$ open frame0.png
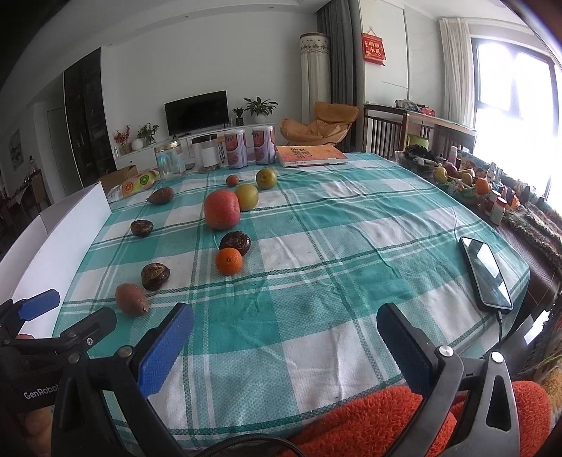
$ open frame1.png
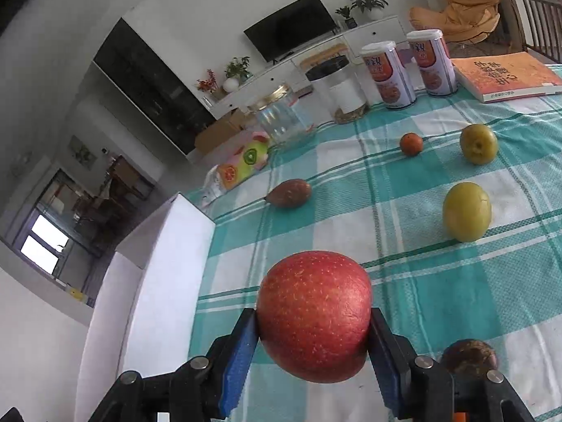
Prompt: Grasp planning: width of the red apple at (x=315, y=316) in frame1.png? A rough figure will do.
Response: 50mm.

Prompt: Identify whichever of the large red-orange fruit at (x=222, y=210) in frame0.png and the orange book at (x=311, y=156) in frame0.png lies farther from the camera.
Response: The orange book.

